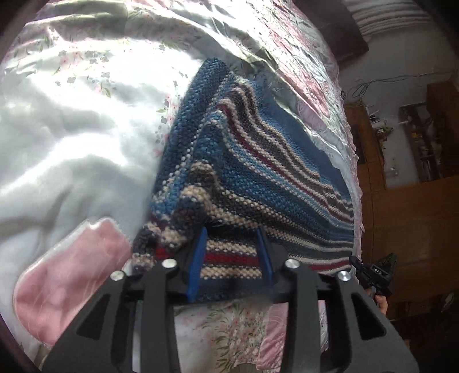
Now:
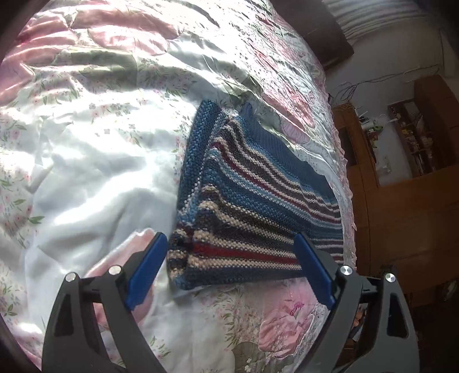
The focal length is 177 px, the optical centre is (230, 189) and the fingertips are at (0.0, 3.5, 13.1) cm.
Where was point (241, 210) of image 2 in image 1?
[244, 202]
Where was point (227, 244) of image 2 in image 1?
[217, 246]
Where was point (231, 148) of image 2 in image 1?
[240, 116]
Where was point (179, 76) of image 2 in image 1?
[180, 28]
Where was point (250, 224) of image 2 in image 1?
[255, 221]
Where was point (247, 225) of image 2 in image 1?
[252, 223]
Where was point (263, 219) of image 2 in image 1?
[275, 215]
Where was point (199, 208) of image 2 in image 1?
[182, 195]
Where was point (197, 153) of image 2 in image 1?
[191, 116]
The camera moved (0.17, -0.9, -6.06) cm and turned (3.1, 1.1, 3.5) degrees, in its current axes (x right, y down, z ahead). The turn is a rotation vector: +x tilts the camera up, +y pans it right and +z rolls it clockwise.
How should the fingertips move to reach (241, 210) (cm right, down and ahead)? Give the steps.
In image 1: (244, 202)
Lens distortion: small
Corrected for the turn = (244, 202) rotated by (-3.1, -1.1, -3.5) degrees = (242, 211)
Disparity in x = 242 − 241 = 1 px, too small to triangulate
Depth ≈ 20.1 cm
Right of the camera = (x − centre x) × depth / focal length = (241 − 230) × 20.1 / 177 = 1.2 cm
Down from the camera = (y − centre y) × depth / focal length = (210 − 189) × 20.1 / 177 = 2.4 cm
From the fingertips = (right, down, depth) − fingertips = (1.2, 2.4, 20.1) − (0.0, 3.5, 13.1) = (1.2, -1.1, 7.0) cm
Between the fingers? no
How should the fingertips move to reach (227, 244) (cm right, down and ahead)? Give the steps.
In image 1: (217, 246)
Lens distortion: small
Corrected for the turn = (217, 246) rotated by (-3.1, -1.1, -3.5) degrees = (217, 258)
Disparity in y = 258 − 244 = 14 px
Pixels from centre = 258 − 189 = 69 px
Depth = (focal length × move down − pixels from centre × move ahead) / disparity = (177 × (-0.9) − 69 × (-6.06)) / 14 = (-159.3 − (-418.14)) / 14 = 258.84 / 14 = 18.5 cm
Right of the camera ≈ -0.3 cm
Down from the camera ≈ 6.0 cm
From the fingertips = (right, down, depth) − fingertips = (-0.3, 6.0, 18.5) − (0.0, 3.5, 13.1) = (-0.3, 2.5, 5.4) cm
Between the fingers? no
